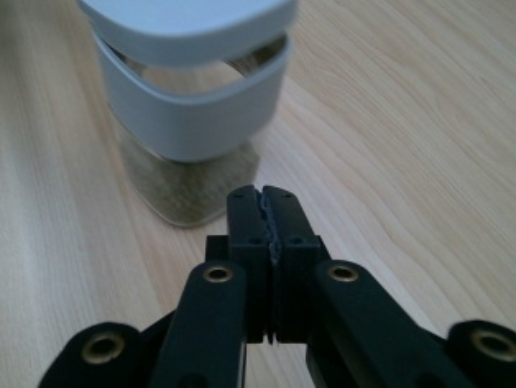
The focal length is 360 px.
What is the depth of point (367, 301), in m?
0.063
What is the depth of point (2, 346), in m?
0.174
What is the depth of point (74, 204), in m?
0.218
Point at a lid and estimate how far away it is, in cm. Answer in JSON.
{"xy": [170, 30], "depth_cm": 12.0}
